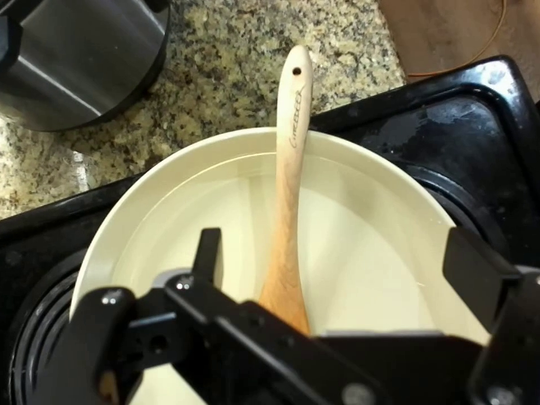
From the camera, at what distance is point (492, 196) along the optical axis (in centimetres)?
32.7

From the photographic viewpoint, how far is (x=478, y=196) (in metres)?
0.33

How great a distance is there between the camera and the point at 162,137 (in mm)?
440

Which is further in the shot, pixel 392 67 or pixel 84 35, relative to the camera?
pixel 392 67

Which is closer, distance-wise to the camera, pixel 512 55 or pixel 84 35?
pixel 84 35

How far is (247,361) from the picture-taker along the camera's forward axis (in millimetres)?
86

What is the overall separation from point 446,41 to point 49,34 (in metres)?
1.26

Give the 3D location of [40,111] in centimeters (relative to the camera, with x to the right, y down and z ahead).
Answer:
(-20.7, -8.2, 36.7)

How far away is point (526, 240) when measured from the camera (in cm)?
31.8

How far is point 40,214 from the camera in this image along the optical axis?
38.1cm

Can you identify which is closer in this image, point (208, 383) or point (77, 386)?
point (77, 386)

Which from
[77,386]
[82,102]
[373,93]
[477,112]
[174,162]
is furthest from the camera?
[373,93]

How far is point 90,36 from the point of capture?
0.33m

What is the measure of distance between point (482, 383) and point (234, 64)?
414 mm

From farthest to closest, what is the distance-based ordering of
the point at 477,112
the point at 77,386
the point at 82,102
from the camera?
the point at 82,102 → the point at 477,112 → the point at 77,386

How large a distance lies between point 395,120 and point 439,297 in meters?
0.15

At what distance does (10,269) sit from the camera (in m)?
0.39

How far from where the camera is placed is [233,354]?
3.52 inches

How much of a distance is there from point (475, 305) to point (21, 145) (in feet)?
1.60

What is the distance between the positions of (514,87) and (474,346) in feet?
1.00

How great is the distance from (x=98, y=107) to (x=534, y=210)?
38.7 centimetres

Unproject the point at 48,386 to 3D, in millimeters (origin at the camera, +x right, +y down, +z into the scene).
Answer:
(-43, 35, 78)

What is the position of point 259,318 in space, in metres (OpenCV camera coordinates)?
(-0.002, 0.026, 0.092)
